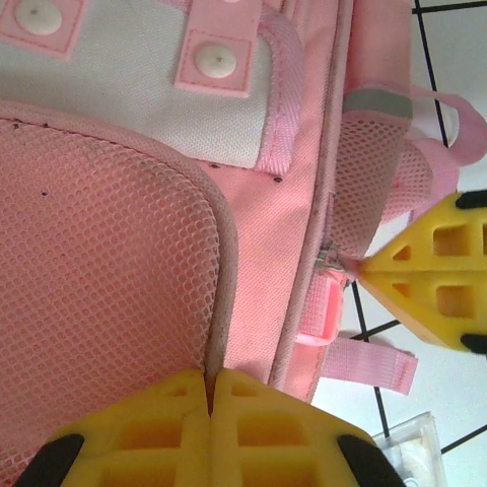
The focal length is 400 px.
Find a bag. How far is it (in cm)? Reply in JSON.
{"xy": [56, 259], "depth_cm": 9.4}
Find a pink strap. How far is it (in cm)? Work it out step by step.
Location: (354, 360)
Endpoints: (365, 383), (374, 344)
Span in the image = sqrt((374 - 365)**2 + (383 - 344)**2) = 40 px
Actual span ~ 2.6 cm
Depth = focal length * actual span / span in the image = 400 * 2.6 / 40 = 26.0 cm
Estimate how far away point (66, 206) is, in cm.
9.5
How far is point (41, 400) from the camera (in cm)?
9.1
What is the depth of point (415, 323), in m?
0.134
